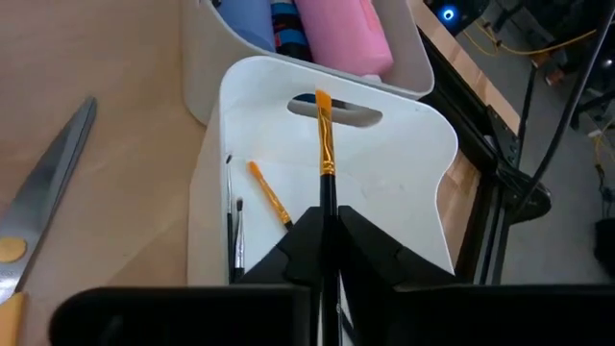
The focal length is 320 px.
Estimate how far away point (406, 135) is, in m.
0.187
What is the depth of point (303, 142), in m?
0.187
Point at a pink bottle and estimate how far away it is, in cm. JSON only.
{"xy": [349, 46], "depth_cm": 19.3}
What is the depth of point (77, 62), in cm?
16.8
